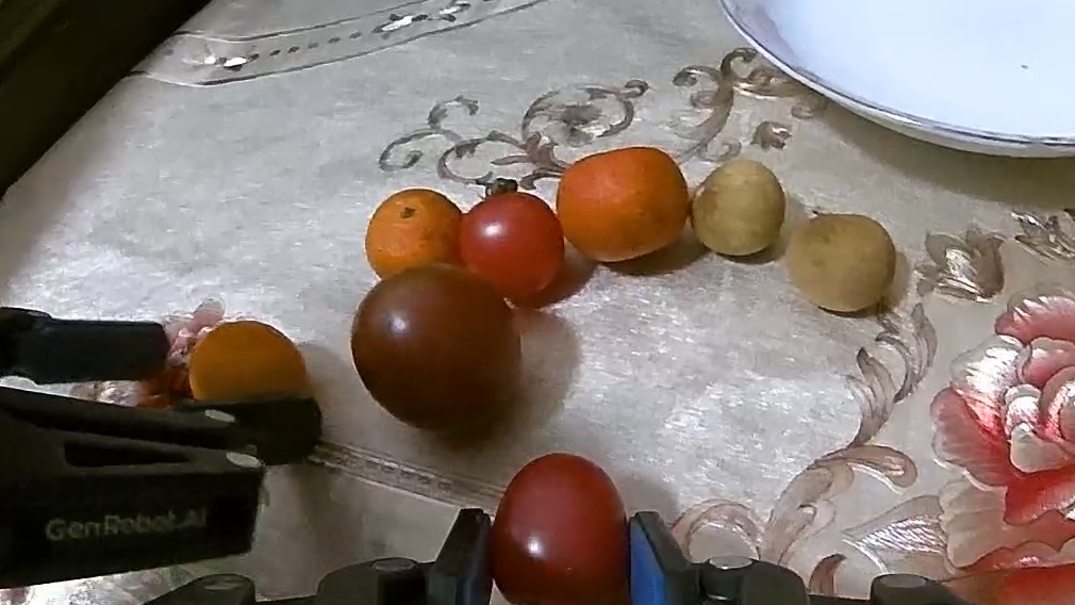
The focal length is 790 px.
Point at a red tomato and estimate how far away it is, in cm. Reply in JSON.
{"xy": [512, 234], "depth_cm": 20.1}
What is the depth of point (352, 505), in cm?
19.1
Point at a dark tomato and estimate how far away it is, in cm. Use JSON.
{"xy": [560, 527], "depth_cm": 13.1}
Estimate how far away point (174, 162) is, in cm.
29.0
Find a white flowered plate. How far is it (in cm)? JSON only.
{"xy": [991, 3], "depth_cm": 22.3}
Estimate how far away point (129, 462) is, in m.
0.12
